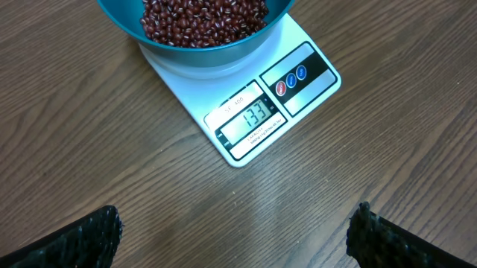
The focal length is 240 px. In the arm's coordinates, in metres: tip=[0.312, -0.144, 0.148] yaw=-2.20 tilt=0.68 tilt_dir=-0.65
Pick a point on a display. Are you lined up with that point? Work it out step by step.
Display: pixel (257, 112)
Spot straight below the gripper: (236, 200)
Offset right in the image ~ 0.020 m
Offset up in the image ~ 0.088 m
Image right, in the arm's axes = (cos(yaw), sin(yaw)) = (cos(-2.20), sin(-2.20)) = (-0.589, -0.808)
Image up, in the arm's axes = (-sin(yaw), cos(yaw)) = (0.808, -0.589)
Move = offset right * image right + offset up * image up = 0.020 * (-0.589, -0.808) + 0.088 * (0.808, -0.589) = (0.059, -0.068) m
New position = tip + move = (0.312, -0.144) + (0.059, -0.068) = (0.371, -0.212) m
Length of the move = sqrt(0.059**2 + (-0.068)**2) = 0.090 m
Lined up (within 0.02 m)? 0.090 >= 0.02, so no
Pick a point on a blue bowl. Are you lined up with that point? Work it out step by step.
Blue bowl: pixel (211, 56)
Spot straight below the gripper: (236, 200)
Offset right in the image ~ -0.020 m
Offset up in the image ~ 0.109 m
Image right, in the arm's axes = (cos(yaw), sin(yaw)) = (cos(-2.20), sin(-2.20)) = (-0.589, -0.808)
Image up, in the arm's axes = (-sin(yaw), cos(yaw)) = (0.808, -0.589)
Move = offset right * image right + offset up * image up = -0.020 * (-0.589, -0.808) + 0.109 * (0.808, -0.589) = (0.100, -0.048) m
New position = tip + move = (0.312, -0.144) + (0.100, -0.048) = (0.412, -0.192) m
Length of the move = sqrt(0.100**2 + (-0.048)**2) = 0.111 m
Lined up (within 0.02 m)? 0.111 >= 0.02, so no
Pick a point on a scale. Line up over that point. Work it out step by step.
Scale: pixel (246, 97)
Spot straight below the gripper: (236, 200)
Offset right in the image ~ 0.009 m
Offset up in the image ~ 0.103 m
Image right, in the arm's axes = (cos(yaw), sin(yaw)) = (cos(-2.20), sin(-2.20)) = (-0.589, -0.808)
Image up, in the arm's axes = (-sin(yaw), cos(yaw)) = (0.808, -0.589)
Move = offset right * image right + offset up * image up = 0.009 * (-0.589, -0.808) + 0.103 * (0.808, -0.589) = (0.078, -0.068) m
New position = tip + move = (0.312, -0.144) + (0.078, -0.068) = (0.390, -0.212) m
Length of the move = sqrt(0.078**2 + (-0.068)**2) = 0.103 m
Already lined up (within 0.02 m)? 0.103 >= 0.02, so no
